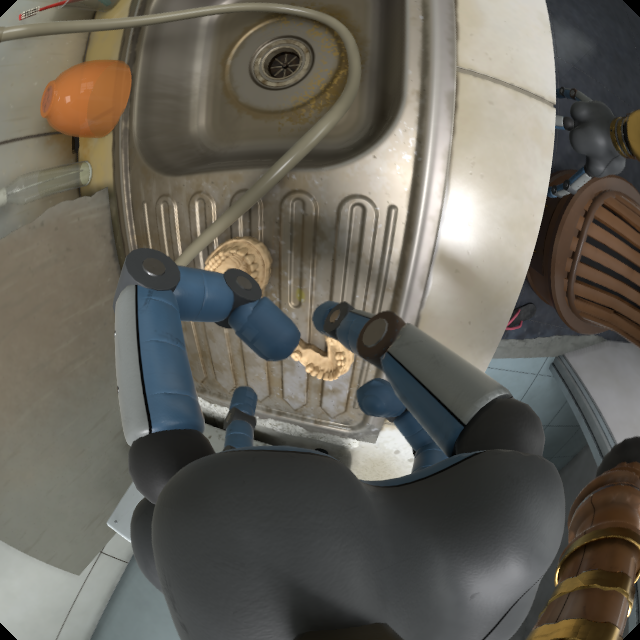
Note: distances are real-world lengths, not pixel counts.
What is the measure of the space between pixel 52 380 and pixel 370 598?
46.4 cm

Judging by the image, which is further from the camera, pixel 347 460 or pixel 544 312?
pixel 544 312

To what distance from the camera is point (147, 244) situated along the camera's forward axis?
1.014 feet

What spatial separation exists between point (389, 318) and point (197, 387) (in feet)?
1.44

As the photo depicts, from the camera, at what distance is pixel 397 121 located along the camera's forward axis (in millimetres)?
185

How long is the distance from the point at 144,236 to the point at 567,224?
1.01 meters

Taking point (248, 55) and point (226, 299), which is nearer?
point (226, 299)

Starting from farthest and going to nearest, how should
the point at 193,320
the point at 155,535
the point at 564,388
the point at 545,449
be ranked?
1. the point at 545,449
2. the point at 564,388
3. the point at 193,320
4. the point at 155,535

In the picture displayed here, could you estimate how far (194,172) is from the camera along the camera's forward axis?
251 mm

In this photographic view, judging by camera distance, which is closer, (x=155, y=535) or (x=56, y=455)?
(x=155, y=535)

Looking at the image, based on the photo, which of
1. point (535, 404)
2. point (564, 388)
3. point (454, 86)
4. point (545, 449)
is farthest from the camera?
point (545, 449)

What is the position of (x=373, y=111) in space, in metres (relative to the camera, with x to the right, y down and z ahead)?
(0.069, -0.268, 0.263)

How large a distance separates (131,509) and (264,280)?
41.2 cm

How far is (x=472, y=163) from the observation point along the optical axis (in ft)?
0.60

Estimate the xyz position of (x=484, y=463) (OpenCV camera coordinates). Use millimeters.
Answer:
(31, 27, 38)

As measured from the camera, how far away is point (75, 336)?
0.28 metres

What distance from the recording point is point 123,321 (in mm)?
61

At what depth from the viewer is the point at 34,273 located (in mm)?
197

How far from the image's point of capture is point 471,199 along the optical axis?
20.0 centimetres

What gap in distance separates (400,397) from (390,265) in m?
0.20

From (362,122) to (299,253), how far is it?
205 mm

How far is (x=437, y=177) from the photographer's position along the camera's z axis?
19.8cm

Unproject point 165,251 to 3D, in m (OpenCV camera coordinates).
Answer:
(-0.206, -0.091, 0.306)
